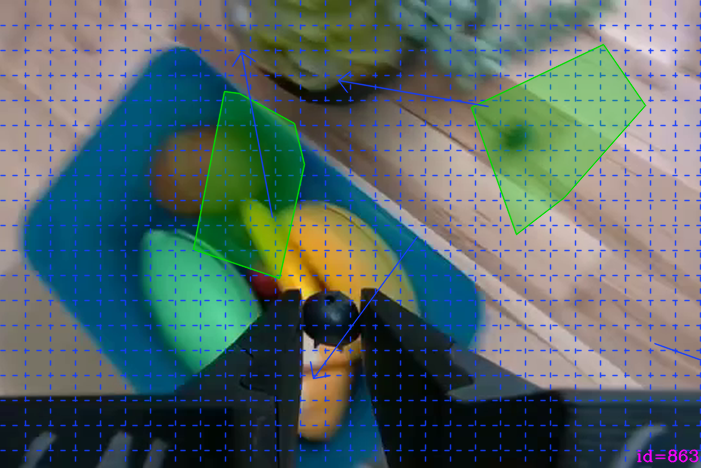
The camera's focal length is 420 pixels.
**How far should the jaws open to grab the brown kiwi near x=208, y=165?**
5.7 centimeters

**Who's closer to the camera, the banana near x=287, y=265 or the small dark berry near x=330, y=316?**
the small dark berry

